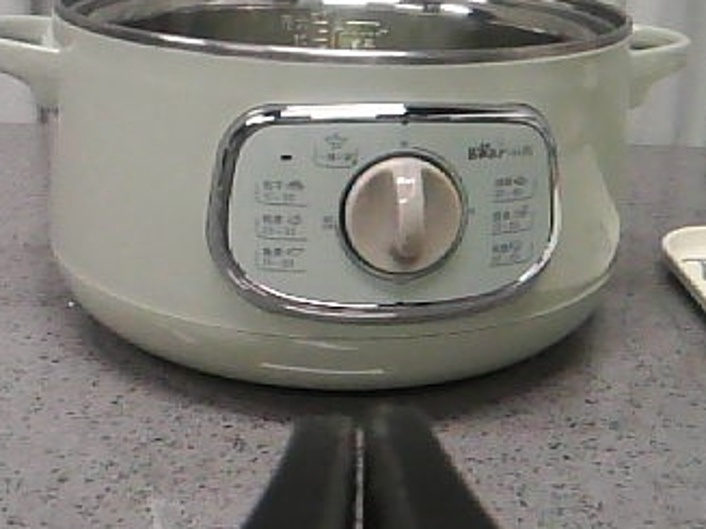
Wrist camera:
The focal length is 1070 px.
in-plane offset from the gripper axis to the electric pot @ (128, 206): Left by 7.6 cm, down by 6.7 cm
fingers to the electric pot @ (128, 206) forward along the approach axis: 25.5 cm
